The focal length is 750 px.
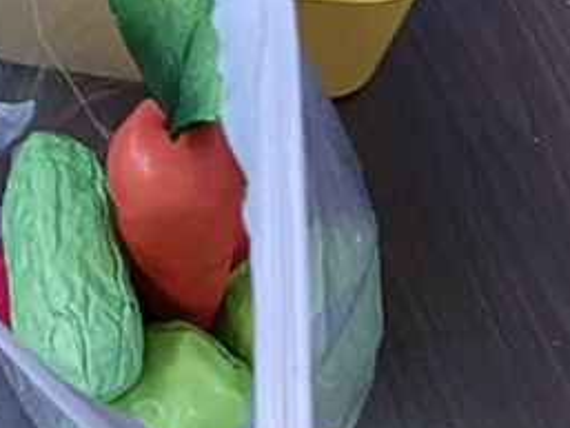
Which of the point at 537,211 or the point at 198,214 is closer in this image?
the point at 198,214

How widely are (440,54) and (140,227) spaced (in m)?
0.38

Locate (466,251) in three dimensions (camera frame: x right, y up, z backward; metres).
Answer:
(0.114, -0.024, -0.464)

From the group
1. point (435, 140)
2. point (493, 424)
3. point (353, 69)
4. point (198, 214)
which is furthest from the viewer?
point (435, 140)

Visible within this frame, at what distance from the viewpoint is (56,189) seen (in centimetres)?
22.1

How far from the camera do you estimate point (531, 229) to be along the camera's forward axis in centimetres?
47.7

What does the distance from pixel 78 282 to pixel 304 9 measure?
0.769ft

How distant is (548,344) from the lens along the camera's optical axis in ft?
1.45

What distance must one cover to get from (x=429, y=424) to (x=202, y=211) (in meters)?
0.26

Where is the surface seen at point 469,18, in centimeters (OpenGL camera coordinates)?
(14.2, 15.0, -55.6)

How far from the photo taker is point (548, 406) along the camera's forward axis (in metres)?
0.42

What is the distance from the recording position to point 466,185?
0.49 metres

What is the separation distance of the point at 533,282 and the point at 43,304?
0.34m

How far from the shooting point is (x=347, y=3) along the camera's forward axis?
0.39 meters

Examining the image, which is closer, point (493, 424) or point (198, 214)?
point (198, 214)

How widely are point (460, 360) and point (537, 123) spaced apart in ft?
0.62

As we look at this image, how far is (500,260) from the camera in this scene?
1.523 feet

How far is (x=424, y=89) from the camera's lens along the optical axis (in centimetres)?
51.9

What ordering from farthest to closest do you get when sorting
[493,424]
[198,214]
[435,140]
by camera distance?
[435,140] → [493,424] → [198,214]

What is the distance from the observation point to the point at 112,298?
21.5 centimetres

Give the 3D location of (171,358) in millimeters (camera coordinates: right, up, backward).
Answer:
(-35, -44, -227)

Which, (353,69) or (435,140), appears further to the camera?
(435,140)

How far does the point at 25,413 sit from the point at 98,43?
22.0 cm
